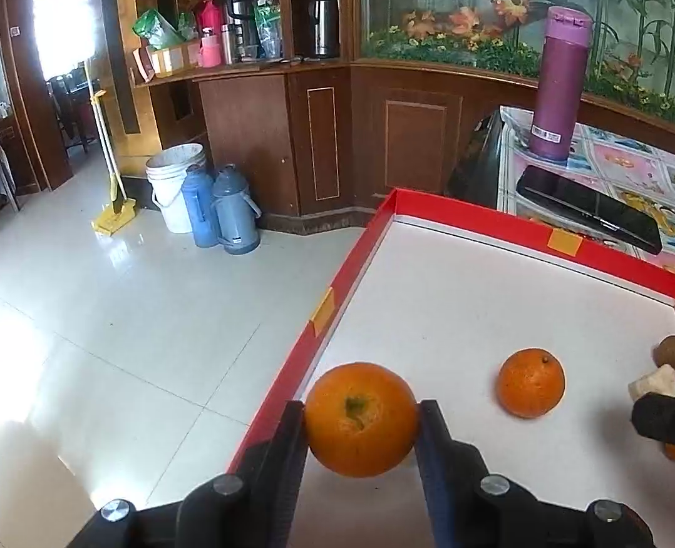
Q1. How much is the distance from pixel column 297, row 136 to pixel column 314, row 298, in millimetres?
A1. Approximately 630 mm.

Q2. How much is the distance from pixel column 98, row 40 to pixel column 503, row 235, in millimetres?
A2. Approximately 2216 mm.

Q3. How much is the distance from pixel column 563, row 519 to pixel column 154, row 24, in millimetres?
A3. Approximately 1914 mm.

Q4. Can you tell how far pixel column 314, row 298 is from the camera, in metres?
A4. Approximately 1.39 m.

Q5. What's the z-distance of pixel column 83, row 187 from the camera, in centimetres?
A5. Roughly 254 cm from the viewpoint.

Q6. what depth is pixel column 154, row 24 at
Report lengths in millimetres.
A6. 1298 mm, roughly.

